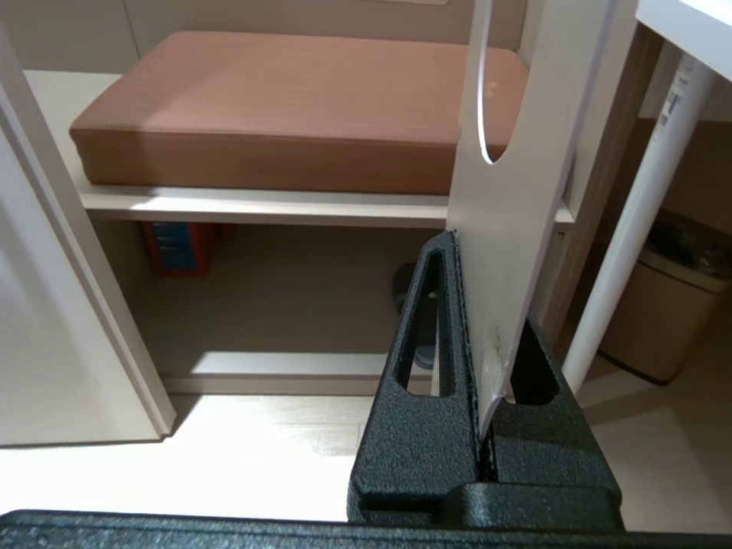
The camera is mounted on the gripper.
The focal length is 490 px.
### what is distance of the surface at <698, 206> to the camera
125.5 centimeters.

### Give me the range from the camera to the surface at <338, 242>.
120.9 centimeters.

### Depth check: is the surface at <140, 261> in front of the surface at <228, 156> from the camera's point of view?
No.

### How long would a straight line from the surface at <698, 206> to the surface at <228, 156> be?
121.7 centimeters.

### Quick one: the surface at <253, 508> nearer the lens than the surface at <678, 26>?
No.

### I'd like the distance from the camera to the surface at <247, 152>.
70.2 centimeters.

